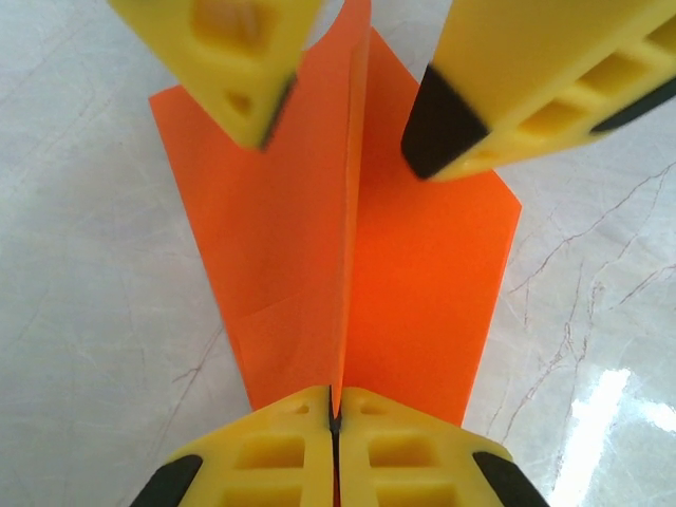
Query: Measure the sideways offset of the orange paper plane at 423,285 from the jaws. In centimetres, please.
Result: 2.7 cm to the right.
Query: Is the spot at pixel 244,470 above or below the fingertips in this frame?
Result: Below.
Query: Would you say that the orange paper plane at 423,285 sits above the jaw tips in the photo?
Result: Yes.
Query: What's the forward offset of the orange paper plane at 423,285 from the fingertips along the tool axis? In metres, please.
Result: About 0.041 m.
